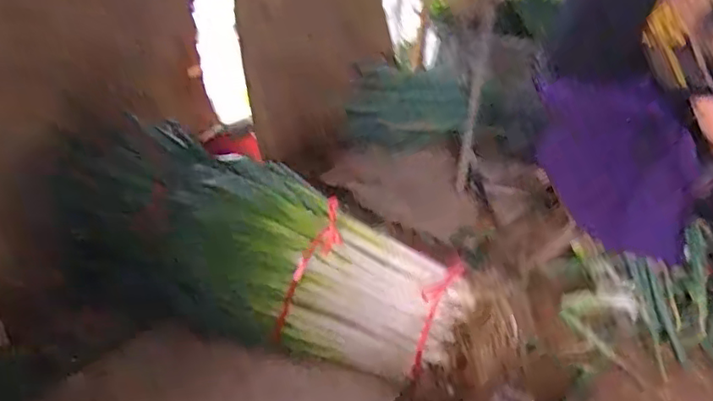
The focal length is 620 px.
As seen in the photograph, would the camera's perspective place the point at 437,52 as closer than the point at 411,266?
No

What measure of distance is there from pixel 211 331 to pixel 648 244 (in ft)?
3.259

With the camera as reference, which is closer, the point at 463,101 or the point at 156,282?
the point at 156,282

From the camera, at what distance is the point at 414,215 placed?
212.9cm

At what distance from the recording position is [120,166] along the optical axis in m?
1.333

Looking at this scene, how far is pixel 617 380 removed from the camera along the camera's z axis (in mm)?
1120

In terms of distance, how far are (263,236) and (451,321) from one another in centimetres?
43.3

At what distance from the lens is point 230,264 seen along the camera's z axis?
129.7 cm

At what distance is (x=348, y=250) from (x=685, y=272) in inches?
29.69

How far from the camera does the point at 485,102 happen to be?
70.18 inches

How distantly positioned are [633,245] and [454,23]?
1.239 m

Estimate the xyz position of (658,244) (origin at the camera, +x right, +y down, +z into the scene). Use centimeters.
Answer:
(69.0, 10.0, 134.3)

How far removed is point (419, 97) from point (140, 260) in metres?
0.898

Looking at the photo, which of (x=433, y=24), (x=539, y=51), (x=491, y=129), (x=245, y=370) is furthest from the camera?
(x=433, y=24)

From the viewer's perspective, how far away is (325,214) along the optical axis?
1.289m

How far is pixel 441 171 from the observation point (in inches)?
79.38

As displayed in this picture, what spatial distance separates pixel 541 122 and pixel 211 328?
3.379 feet

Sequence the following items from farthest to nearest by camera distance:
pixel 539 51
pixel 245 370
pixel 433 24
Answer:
pixel 433 24 > pixel 539 51 > pixel 245 370

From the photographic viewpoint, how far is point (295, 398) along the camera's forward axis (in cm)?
114.3

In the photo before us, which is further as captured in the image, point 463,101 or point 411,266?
point 463,101

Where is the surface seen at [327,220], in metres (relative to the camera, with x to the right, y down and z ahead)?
(-0.056, 0.041, 1.270)

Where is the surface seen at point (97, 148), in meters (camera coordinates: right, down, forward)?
(-0.516, -0.103, 1.322)

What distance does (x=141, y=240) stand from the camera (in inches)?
51.41
